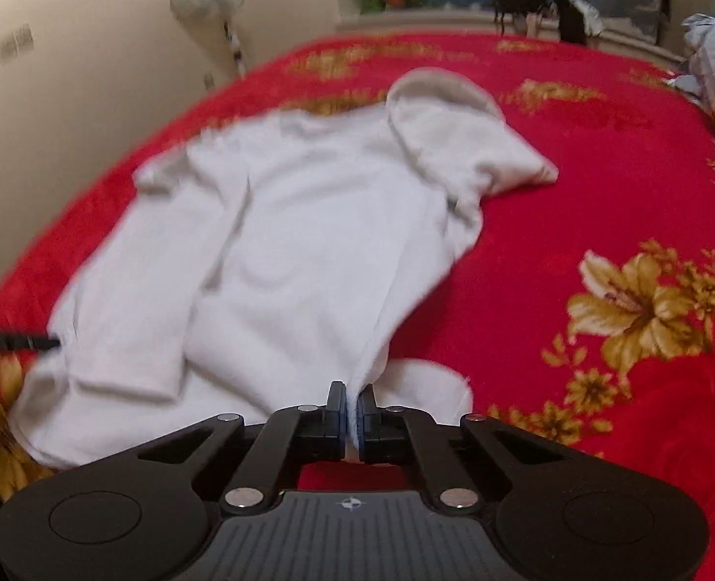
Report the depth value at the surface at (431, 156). Depth: 341 millimetres.
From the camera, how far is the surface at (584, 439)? 172 millimetres from the camera.
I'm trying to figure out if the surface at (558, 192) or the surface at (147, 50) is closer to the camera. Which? The surface at (558, 192).
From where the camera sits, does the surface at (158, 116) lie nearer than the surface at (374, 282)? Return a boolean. false
